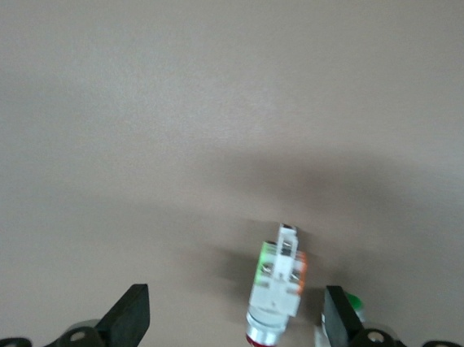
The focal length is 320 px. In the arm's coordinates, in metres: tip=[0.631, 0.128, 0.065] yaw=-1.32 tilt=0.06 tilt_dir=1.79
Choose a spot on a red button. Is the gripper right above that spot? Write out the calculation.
Red button: at (277, 292)
Going straight down, the gripper lands at: (249, 260)
Offset right in the image ~ 0.021 m
Offset up in the image ~ -0.011 m
Image right, in the arm's axes = (cos(yaw), sin(yaw)) = (cos(-1.32), sin(-1.32)) = (0.248, -0.969)
Image up, in the arm's axes = (-sin(yaw), cos(yaw)) = (0.969, 0.248)
Move = offset right * image right + offset up * image up = 0.021 * (0.248, -0.969) + (-0.011) * (0.969, 0.248) = (-0.005, -0.023) m
Target = tip + move = (0.631, 0.128) + (-0.005, -0.023) = (0.626, 0.105) m
Distance to move = sqrt((-0.005)**2 + (-0.023)**2) = 0.024 m
Lined up (within 0.02 m)? 0.024 >= 0.02, so no
